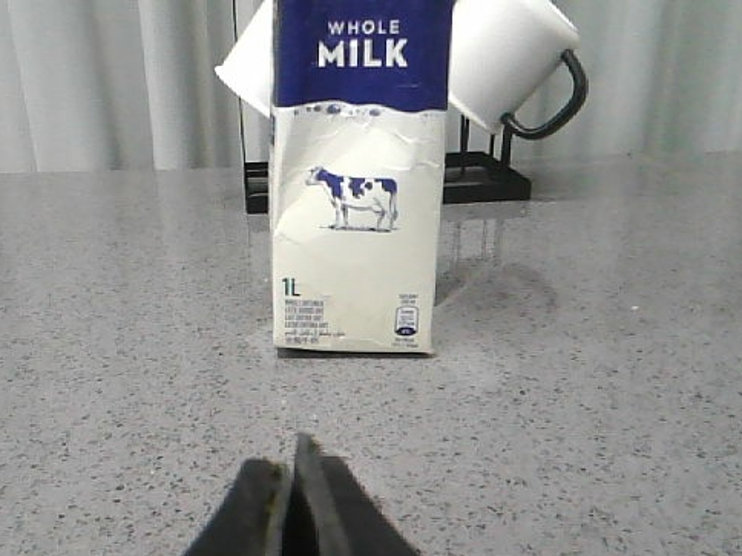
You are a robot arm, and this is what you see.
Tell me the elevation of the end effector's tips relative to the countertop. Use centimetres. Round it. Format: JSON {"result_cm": 8}
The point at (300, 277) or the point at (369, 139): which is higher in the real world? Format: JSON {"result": "point at (369, 139)"}
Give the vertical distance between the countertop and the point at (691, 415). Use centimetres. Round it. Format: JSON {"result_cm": 0}
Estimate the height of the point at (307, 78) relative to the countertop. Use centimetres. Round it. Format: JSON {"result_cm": 12}
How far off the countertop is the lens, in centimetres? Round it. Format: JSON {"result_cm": 16}
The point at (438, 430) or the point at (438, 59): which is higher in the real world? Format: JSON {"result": "point at (438, 59)"}
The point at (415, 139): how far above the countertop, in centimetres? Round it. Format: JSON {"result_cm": 10}
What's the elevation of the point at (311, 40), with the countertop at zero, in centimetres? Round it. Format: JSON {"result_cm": 14}
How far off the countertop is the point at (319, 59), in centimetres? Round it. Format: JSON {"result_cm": 13}
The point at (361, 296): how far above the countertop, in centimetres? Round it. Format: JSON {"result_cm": 3}
